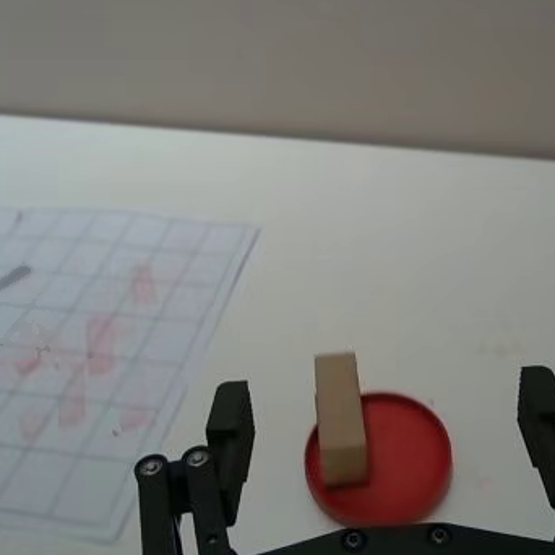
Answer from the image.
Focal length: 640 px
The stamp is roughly 0.7 inches across.
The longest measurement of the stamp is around 2.1 inches.
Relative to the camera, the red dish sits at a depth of 10.9 inches.
